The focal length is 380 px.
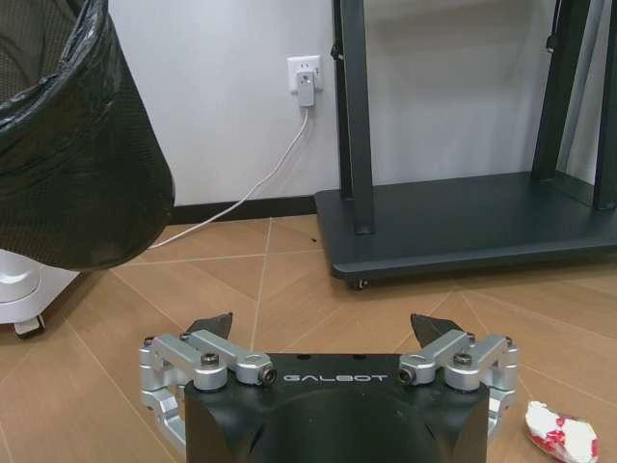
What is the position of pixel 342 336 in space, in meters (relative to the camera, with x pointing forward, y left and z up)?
(0.653, -0.068, -0.177)

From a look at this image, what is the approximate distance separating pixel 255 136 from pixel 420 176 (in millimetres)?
489

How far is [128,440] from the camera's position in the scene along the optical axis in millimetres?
499

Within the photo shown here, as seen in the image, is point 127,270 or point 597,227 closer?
point 597,227

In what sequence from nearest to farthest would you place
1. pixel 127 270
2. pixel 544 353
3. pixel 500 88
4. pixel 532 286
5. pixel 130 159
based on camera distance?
1. pixel 130 159
2. pixel 544 353
3. pixel 532 286
4. pixel 127 270
5. pixel 500 88

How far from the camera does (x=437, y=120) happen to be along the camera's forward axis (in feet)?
3.400

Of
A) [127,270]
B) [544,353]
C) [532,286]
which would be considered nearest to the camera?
[544,353]

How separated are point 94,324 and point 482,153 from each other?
106.6 cm

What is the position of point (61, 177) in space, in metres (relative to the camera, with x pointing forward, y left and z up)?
(0.277, 0.179, 0.042)

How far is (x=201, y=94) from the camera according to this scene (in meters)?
1.004

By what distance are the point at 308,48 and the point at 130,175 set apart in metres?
0.769

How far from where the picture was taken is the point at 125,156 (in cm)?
32.2

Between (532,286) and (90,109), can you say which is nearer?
(90,109)

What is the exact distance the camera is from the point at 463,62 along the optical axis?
975mm

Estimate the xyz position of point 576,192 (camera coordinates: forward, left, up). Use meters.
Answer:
(0.909, -0.662, 0.101)

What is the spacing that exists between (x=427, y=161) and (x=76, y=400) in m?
0.986

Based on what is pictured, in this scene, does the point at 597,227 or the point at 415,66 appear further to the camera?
the point at 415,66

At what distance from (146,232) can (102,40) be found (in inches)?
8.18

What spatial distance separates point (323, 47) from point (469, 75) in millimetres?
394

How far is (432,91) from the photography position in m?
1.004

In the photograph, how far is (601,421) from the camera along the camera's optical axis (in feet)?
1.553

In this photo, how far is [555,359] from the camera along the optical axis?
0.566 m

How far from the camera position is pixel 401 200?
96.0cm
